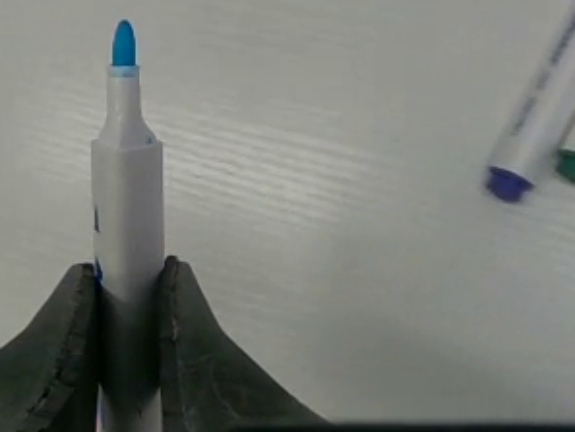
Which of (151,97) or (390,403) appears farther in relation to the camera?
(151,97)

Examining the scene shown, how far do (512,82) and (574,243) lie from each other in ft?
0.16

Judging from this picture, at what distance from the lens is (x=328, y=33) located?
250 mm

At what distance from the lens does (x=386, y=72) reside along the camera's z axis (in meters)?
0.24

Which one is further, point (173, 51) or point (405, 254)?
point (173, 51)

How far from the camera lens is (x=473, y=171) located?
0.781 ft

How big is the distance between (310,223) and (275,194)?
0.58 inches

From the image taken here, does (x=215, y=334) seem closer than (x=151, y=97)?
Yes

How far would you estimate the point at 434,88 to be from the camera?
0.794ft

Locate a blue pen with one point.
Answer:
(128,200)

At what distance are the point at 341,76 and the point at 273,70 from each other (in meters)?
0.02

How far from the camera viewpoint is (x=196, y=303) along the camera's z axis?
0.12 m

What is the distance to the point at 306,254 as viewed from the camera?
0.809 ft

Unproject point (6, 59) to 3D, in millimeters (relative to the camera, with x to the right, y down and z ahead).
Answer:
(-106, -59, 275)

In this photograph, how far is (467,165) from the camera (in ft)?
0.78

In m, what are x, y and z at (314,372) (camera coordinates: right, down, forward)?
(0.008, 0.048, 0.244)

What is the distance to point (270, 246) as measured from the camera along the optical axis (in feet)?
0.82

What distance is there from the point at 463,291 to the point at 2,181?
0.16 metres
